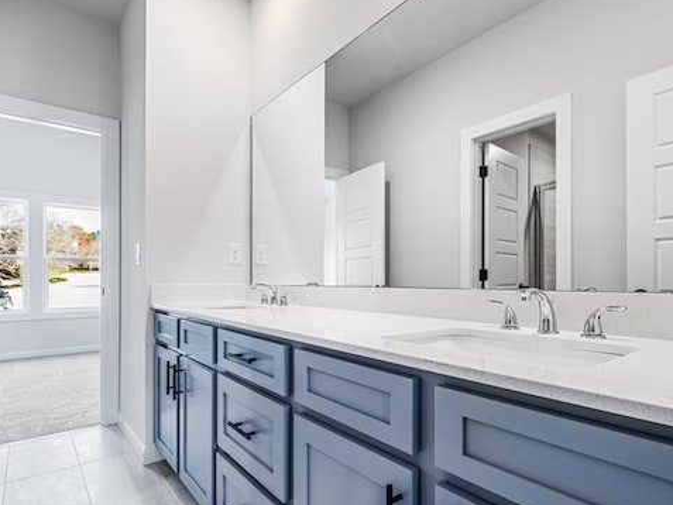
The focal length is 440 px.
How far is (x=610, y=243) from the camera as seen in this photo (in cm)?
110

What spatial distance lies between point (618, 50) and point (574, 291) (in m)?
0.62

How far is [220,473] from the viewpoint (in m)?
1.53

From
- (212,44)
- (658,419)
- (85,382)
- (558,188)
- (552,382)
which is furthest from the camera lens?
(85,382)

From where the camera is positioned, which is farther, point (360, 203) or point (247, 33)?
point (247, 33)

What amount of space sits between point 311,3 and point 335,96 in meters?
0.52

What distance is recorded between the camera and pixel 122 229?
291cm

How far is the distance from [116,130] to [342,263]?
75.7 inches

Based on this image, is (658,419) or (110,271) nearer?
(658,419)

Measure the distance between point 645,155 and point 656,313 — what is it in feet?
1.24

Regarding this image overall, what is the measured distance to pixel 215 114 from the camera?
2.65 metres

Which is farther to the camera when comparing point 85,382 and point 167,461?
point 85,382

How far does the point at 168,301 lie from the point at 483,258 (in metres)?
1.71

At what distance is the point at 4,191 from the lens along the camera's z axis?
5287 millimetres

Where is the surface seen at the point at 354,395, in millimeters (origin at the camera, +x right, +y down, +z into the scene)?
(41, 310, 940)

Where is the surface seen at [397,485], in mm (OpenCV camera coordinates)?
(116, 444, 817)

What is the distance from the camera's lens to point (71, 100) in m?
2.88

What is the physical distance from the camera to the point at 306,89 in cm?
228

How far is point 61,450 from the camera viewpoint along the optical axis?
251 centimetres

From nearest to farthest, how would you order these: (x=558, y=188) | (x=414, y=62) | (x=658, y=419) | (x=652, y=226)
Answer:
(x=658, y=419) < (x=652, y=226) < (x=558, y=188) < (x=414, y=62)

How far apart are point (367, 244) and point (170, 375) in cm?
109

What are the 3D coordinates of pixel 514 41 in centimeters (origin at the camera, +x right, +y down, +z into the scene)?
(55, -65, 136)

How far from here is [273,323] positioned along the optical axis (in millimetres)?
1328
